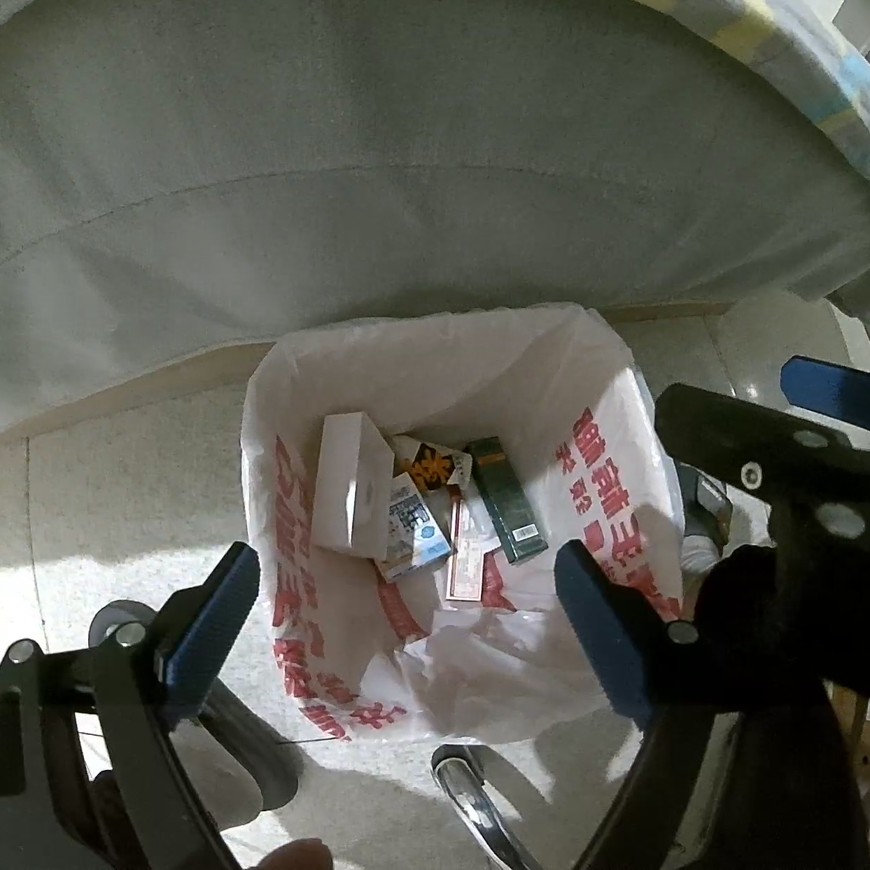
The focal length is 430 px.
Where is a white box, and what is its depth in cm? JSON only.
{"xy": [354, 460], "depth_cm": 29.1}
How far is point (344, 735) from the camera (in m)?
0.17
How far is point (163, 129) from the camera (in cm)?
8.7
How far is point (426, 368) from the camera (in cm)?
26.5
